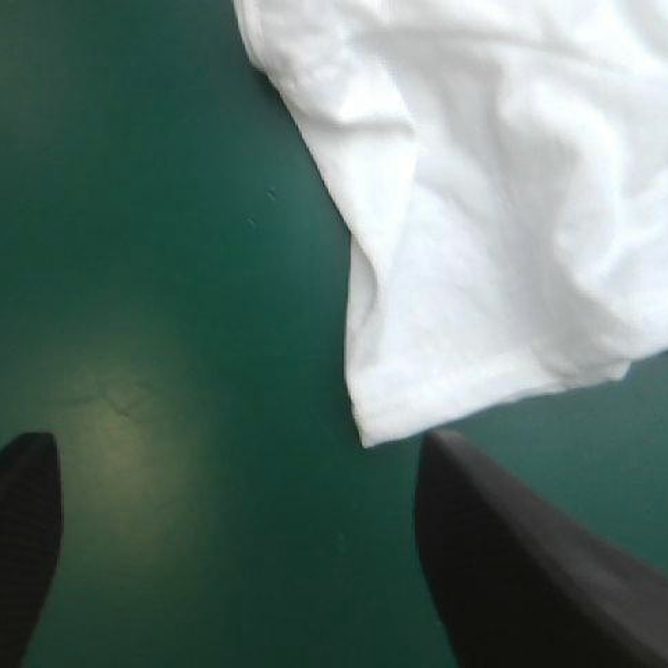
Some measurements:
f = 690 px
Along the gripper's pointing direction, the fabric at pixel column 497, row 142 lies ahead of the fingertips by 16.5 centimeters.
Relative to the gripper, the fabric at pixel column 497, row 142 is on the right.
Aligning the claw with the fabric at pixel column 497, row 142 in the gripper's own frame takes 9.9 centimeters right and 3.5 centimeters up.
